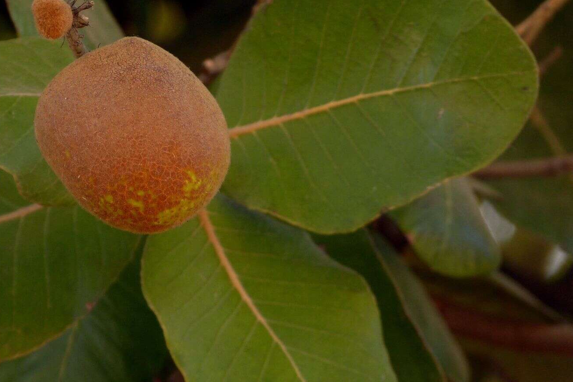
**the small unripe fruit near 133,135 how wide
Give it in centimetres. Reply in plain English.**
3.6 cm wide.

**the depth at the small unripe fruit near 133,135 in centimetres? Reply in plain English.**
Somewhere near 19.3 cm.

